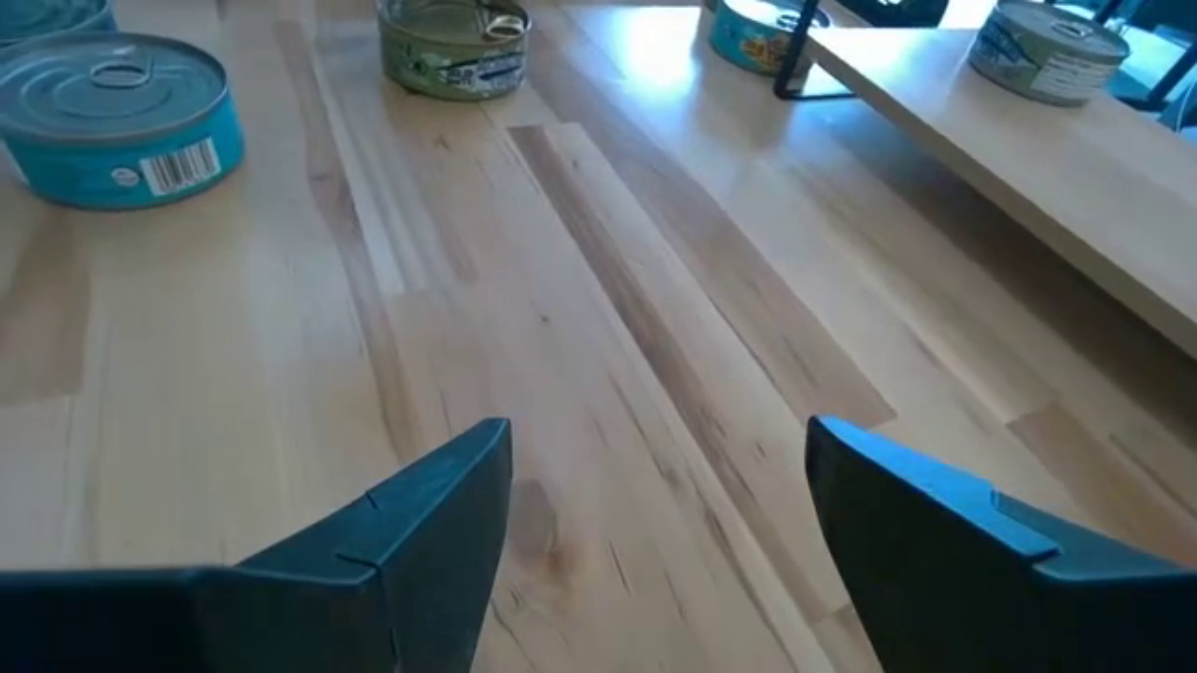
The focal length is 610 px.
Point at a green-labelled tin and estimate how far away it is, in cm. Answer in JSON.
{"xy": [455, 47], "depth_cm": 32.2}
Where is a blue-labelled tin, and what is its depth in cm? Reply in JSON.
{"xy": [122, 113], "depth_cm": 23.3}
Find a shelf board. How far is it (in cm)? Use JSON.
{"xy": [1010, 150], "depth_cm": 32.7}
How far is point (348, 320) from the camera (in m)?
0.223
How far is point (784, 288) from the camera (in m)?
0.282
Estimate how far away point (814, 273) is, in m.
0.294
